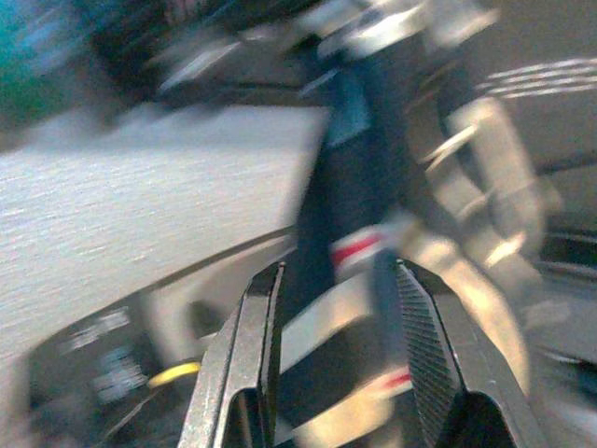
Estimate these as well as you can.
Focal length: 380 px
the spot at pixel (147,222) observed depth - 46 centimeters
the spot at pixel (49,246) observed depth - 39 centimeters
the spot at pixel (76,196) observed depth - 40 centimeters
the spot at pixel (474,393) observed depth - 7 centimeters
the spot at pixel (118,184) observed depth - 43 centimeters
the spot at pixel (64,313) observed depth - 41 centimeters
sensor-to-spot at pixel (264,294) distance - 9 centimeters
